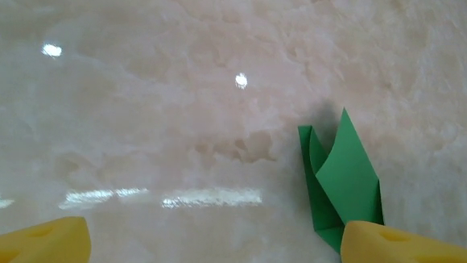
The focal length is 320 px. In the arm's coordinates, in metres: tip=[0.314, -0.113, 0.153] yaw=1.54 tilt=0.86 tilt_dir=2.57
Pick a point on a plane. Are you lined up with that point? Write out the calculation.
Plane: at (347, 180)
Where the gripper would land if it went straight down: (109, 214)
Gap right in the image ~ 0.201 m
Gap up in the image ~ 0.028 m
Image right, in the arm's axes = (cos(yaw), sin(yaw)) = (cos(1.54), sin(1.54)) = (0.031, 1.000)
Image up, in the arm's axes = (-sin(yaw), cos(yaw)) = (-1.000, 0.031)
Move = gap right * image right + gap up * image up = 0.201 * (0.031, 1.000) + 0.028 * (-1.000, 0.031) = (-0.022, 0.202) m
New position = tip + move = (0.314, -0.113) + (-0.022, 0.202) = (0.292, 0.089) m
Distance to move = sqrt((-0.022)**2 + 0.202**2) = 0.203 m
Lined up (within 0.02 m)? 0.203 >= 0.02, so no
